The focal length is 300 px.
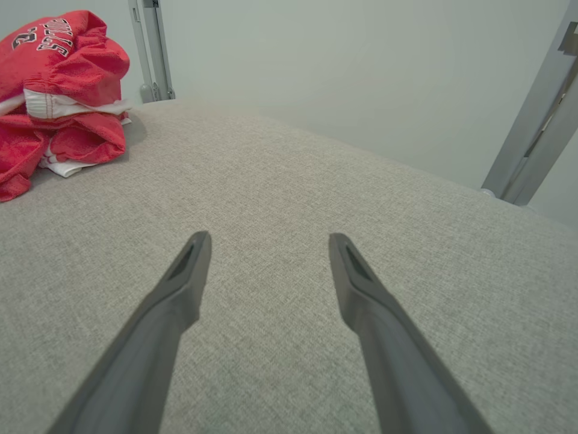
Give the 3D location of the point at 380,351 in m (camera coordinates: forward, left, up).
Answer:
(0.071, -0.021, -0.031)

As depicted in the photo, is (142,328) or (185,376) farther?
(185,376)

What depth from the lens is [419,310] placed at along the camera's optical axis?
0.17 m

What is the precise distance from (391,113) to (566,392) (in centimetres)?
54.2

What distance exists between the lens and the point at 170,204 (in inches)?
9.04

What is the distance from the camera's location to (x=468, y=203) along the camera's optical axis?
0.889ft

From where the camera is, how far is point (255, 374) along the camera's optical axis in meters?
0.13

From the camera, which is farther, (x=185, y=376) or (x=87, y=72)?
(x=87, y=72)

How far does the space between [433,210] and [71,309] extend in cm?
26.2

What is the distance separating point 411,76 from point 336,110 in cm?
16.3

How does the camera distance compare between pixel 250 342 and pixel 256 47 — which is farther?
pixel 256 47

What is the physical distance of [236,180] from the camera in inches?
10.37

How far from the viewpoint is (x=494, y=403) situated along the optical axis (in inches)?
5.21

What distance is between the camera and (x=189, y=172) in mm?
270

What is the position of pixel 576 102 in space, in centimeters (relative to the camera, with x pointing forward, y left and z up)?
(43.6, -40.1, 16.0)

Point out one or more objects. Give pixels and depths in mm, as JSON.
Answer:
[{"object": "garment", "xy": [37, 102], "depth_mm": 215}]

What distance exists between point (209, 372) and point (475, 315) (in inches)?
5.57

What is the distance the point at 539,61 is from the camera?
43.9 cm
